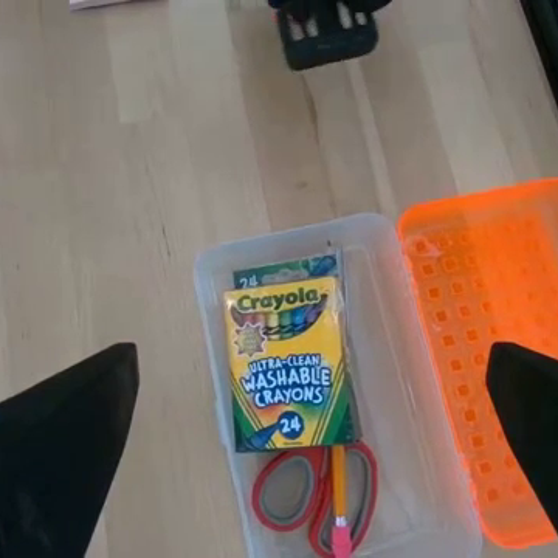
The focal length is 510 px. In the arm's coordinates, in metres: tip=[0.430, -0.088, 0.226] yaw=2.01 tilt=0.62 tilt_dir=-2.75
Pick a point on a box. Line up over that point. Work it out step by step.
Box: at (385, 467)
Going straight down, the gripper lands at: (271, 395)
Error right in the picture ~ 0.075 m
Error up in the picture ~ -0.044 m
Picture right, in the arm's axes = (cos(yaw), sin(yaw)) = (cos(2.01), sin(2.01)) = (-0.425, 0.905)
Picture up, in the arm's axes = (-sin(yaw), cos(yaw)) = (-0.905, -0.425)
Move = error right * picture right + error up * picture up = 0.075 * (-0.425, 0.905) + (-0.044) * (-0.905, -0.425) = (0.008, 0.087) m
Goal = tip + move = (0.430, -0.088) + (0.008, 0.087) = (0.438, -0.001) m
Length of the move = sqrt(0.008**2 + 0.087**2) = 0.087 m
Already lined up (within 0.02 m)? 0.087 >= 0.02, so no
